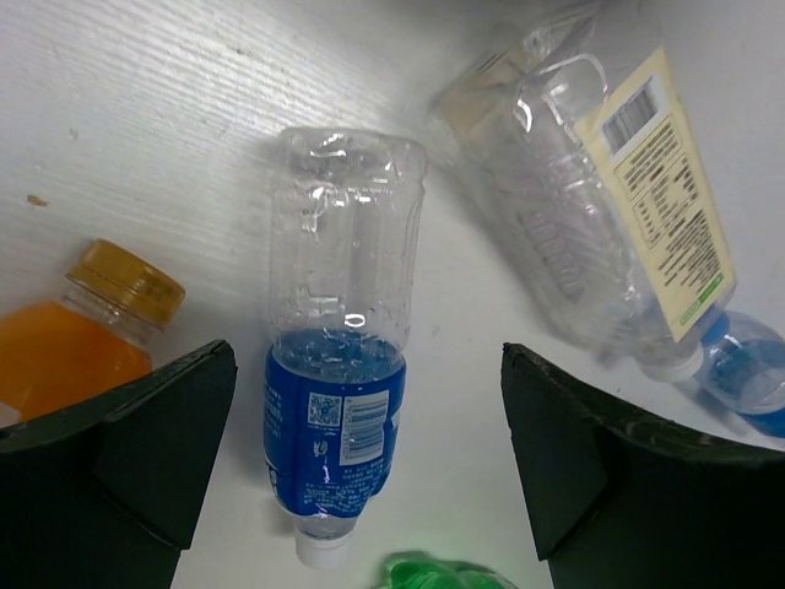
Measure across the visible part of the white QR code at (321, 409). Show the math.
Real size ≈ 1.2 cm
Opposite edges: (309, 408), (340, 411)
Size in the image = sqrt((340 - 309)^2 + (411 - 408)^2) = 31 px
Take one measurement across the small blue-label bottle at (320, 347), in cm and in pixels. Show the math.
Real size ≈ 5.8 cm
Opposite edges: (274, 342), (403, 356)
Size in the image = sqrt((403 - 274)^2 + (356 - 342)^2) = 130 px
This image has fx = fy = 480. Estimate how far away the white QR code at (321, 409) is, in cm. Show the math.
Depth = focal length * real size / size in the image = 480 * 1.2 / 31 = 18.6 cm
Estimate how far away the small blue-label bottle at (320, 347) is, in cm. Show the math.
Depth = focal length * real size / size in the image = 480 * 5.8 / 130 = 21.4 cm
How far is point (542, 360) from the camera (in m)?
0.12
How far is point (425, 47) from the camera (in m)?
0.23
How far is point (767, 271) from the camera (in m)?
0.41
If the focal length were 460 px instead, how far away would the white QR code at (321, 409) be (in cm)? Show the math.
Depth = focal length * real size / size in the image = 460 * 1.2 / 31 = 17.8 cm
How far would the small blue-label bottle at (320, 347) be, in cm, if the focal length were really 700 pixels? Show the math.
Depth = focal length * real size / size in the image = 700 * 5.8 / 130 = 31.2 cm
